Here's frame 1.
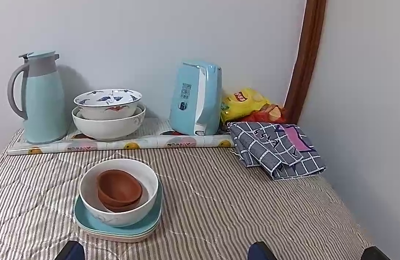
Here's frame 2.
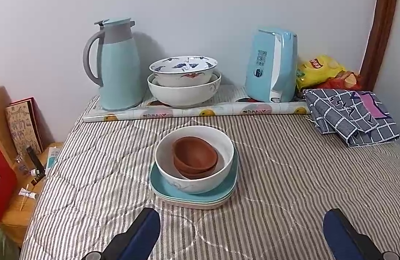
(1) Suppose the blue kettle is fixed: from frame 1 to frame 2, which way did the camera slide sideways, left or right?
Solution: left
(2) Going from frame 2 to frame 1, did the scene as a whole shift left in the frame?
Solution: yes
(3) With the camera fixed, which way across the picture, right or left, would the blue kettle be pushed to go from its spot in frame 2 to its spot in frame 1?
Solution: left
